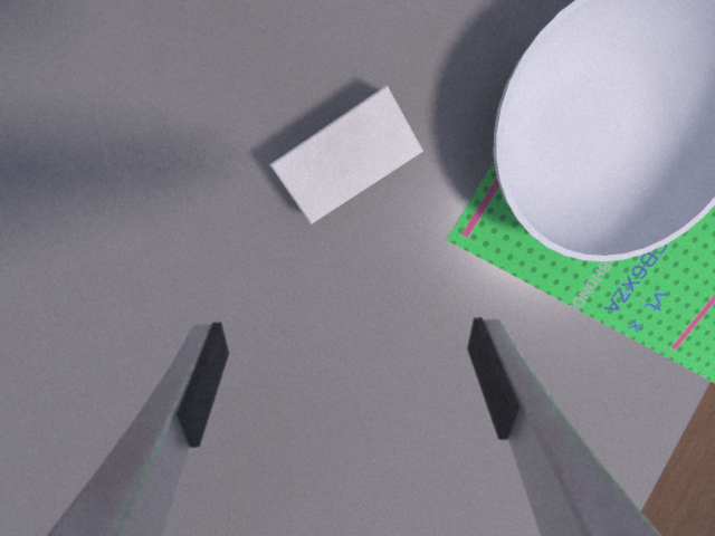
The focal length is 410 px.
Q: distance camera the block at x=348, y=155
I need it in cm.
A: Roughly 19.3 cm
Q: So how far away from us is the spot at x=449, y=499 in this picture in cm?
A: Roughly 29.3 cm
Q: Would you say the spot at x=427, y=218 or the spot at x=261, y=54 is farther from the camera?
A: The spot at x=427, y=218
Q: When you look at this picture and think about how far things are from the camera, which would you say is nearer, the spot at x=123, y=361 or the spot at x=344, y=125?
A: The spot at x=344, y=125
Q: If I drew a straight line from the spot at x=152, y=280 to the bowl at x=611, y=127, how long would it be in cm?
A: Roughly 26.3 cm
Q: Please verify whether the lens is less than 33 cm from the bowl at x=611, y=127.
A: Yes
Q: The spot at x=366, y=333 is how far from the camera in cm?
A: Roughly 24.7 cm
